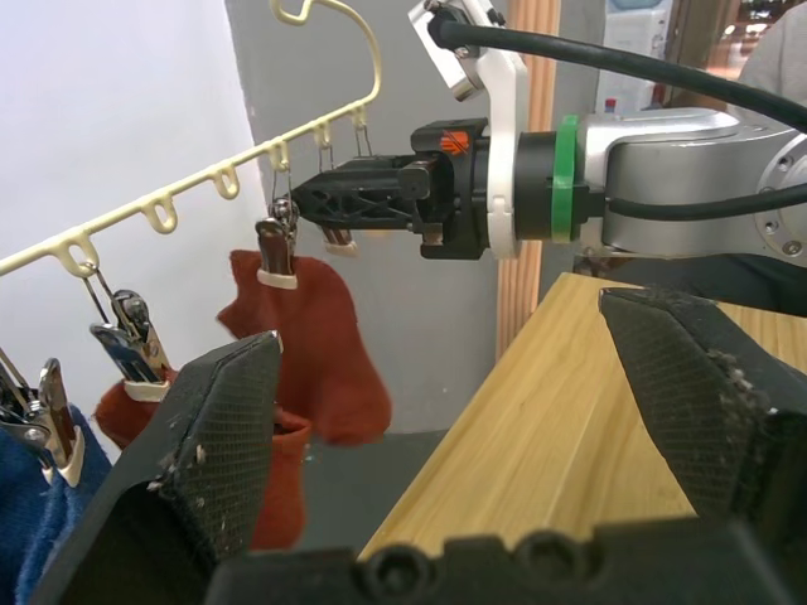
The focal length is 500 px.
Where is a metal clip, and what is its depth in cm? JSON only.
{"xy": [275, 230], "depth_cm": 23.4}
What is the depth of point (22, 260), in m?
0.140
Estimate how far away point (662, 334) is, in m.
0.083
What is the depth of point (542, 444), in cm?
41.5
